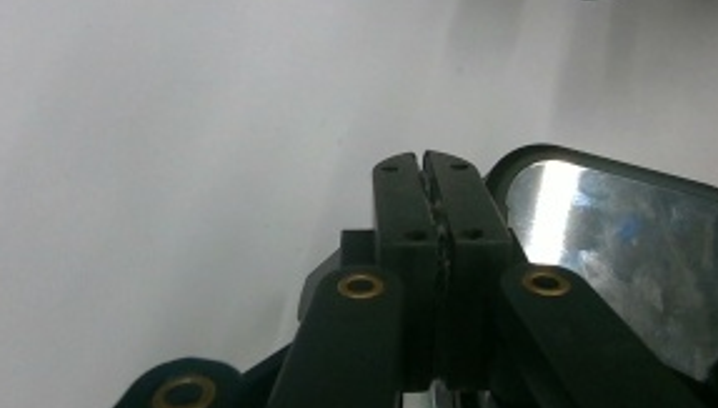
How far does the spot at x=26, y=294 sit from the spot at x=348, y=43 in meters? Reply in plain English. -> About 0.150 metres.
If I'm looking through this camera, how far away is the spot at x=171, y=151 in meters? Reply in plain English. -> 0.201 metres, roughly.
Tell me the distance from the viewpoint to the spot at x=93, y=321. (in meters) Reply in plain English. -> Roughly 0.179 metres from the viewpoint.
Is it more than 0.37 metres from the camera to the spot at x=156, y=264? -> no
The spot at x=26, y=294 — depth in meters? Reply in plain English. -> Its depth is about 0.178 metres.
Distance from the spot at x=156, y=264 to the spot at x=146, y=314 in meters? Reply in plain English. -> About 0.017 metres, straight-line.
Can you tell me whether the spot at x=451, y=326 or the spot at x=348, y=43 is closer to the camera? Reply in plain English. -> Going with the spot at x=451, y=326.
